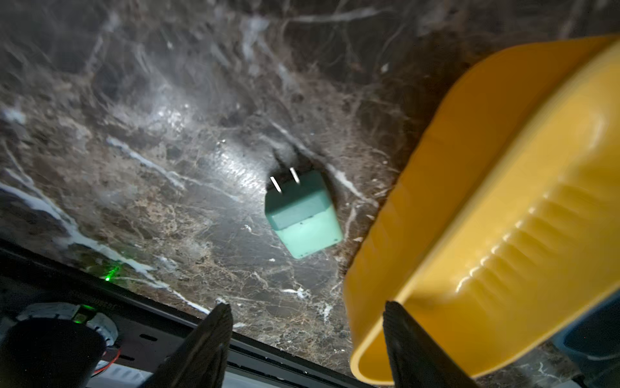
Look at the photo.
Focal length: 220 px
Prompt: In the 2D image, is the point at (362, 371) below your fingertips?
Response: Yes.

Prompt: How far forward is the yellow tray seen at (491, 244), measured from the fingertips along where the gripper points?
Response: 10.3 centimetres.

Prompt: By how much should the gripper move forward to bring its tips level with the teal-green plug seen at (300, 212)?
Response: 5.2 centimetres.

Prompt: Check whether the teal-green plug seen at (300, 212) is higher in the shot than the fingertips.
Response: Yes.

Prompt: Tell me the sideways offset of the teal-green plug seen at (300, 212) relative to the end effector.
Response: Left 0.3 centimetres.

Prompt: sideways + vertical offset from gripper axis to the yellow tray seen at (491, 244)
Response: Right 18.1 centimetres, then down 5.2 centimetres.

